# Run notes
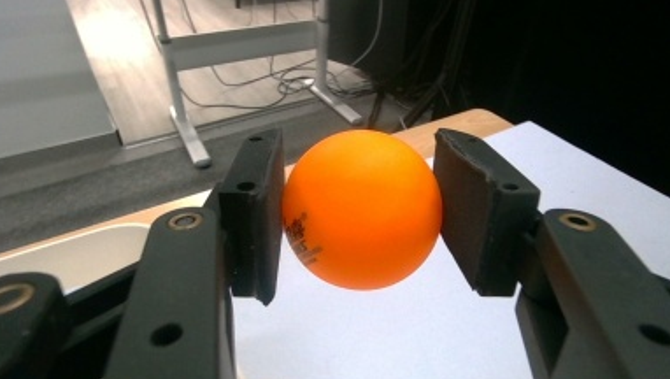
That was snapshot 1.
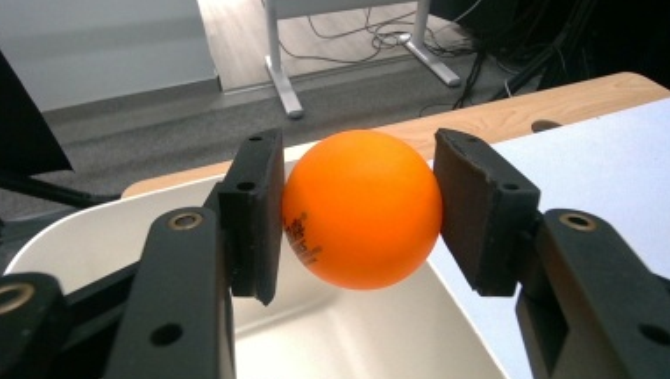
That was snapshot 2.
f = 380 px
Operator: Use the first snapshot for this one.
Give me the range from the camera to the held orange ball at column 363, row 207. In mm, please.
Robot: Estimated at 93 millimetres.
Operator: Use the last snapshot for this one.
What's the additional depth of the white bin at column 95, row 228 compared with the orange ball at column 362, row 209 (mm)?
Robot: Just about 107 millimetres.
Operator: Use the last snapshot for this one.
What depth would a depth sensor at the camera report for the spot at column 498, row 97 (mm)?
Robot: Around 1606 millimetres.
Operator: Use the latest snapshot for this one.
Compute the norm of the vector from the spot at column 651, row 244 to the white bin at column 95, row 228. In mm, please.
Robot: It comes to 463 millimetres.
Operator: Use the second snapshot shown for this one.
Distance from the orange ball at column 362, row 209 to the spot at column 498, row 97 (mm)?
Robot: About 1704 millimetres.
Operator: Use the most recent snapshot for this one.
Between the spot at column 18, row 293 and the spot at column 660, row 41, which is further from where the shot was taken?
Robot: The spot at column 660, row 41 is farther.
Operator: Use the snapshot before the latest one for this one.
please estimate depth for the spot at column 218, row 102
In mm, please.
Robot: Roughly 2053 millimetres.
